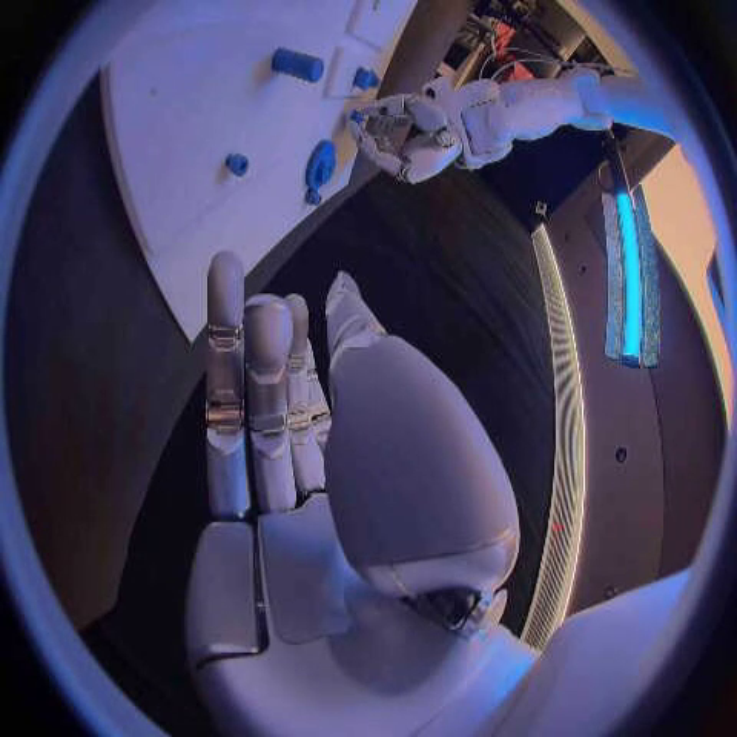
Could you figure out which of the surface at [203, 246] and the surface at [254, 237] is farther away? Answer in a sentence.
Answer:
I'd go with the surface at [254, 237].
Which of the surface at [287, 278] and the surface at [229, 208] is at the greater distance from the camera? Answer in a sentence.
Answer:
I'd go with the surface at [287, 278].
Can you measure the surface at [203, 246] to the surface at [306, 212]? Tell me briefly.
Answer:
Around 19.4 centimetres.
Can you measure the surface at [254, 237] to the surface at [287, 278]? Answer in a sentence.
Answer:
The distance is about 12.6 centimetres.
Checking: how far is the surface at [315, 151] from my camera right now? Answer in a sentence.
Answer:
It's about 20.6 centimetres away.
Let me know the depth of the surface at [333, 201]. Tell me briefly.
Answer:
Looks like 38.4 centimetres.
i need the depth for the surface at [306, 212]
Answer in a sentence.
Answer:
The depth is 28.5 centimetres.
